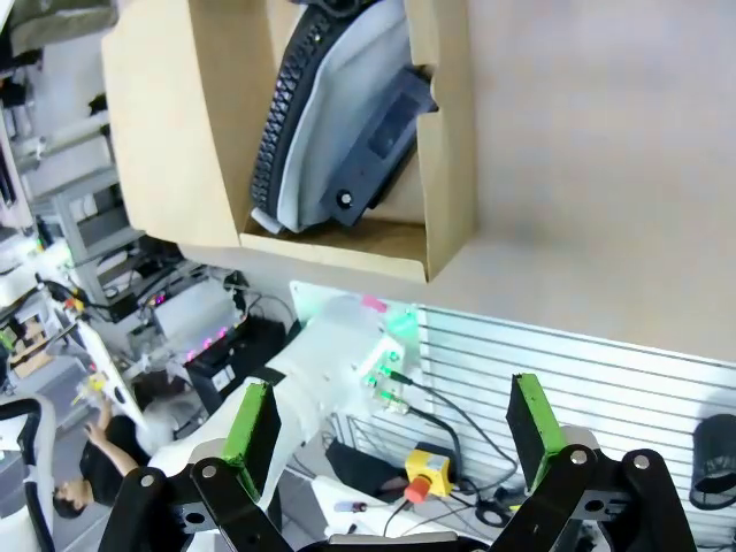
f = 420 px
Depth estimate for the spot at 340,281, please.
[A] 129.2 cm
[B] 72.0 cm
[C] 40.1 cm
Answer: [C]
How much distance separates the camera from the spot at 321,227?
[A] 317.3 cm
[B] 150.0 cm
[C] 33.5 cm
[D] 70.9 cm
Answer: [C]
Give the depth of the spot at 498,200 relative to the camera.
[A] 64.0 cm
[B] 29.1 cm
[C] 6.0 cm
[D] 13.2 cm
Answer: [B]
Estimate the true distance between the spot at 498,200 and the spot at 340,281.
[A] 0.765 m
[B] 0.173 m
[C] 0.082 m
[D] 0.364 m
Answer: [B]
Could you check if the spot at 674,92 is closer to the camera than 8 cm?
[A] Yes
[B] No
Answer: [B]
